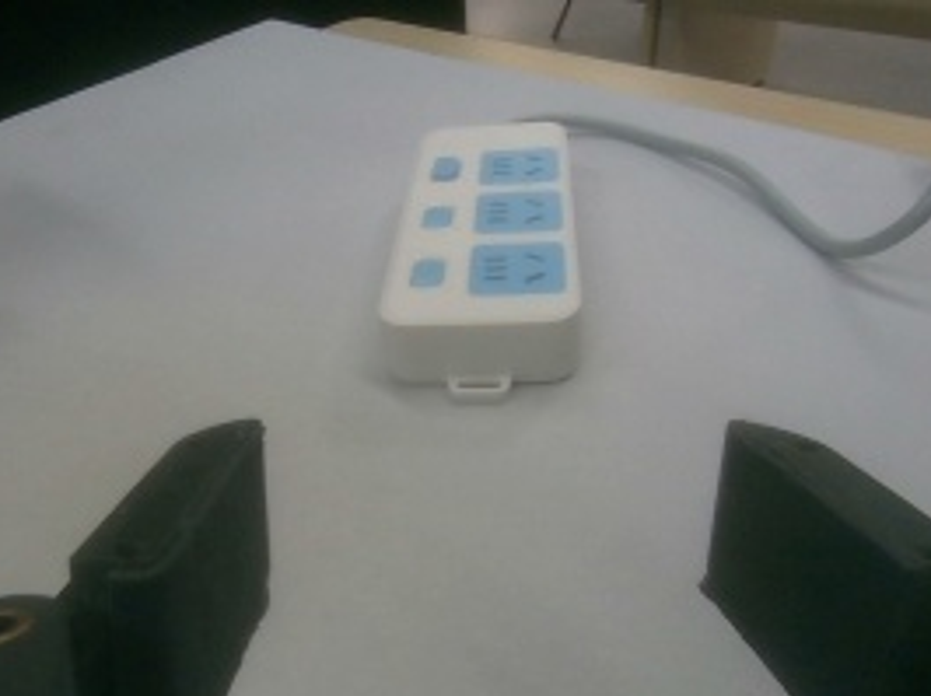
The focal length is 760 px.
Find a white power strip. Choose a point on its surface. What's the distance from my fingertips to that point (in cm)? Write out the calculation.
Where the fingertips would meet: at (482, 463), depth: about 11.2 cm
White power strip: at (481, 292), depth: about 27.1 cm
Ahead = object depth - fingertip depth = 27.1 - 11.2 = 15.9 cm
Right of the fingertips: about 1.2 cm
Down from the fingertips: about -5.2 cm
Total distance = sqrt(ahead^2 + right^2 + down^2) = sqrt(15.9^2 + 1.2^2 + (-5.2)^2) = 16.8 cm
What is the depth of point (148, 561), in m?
0.07
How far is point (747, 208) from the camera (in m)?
0.35
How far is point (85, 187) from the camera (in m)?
0.44
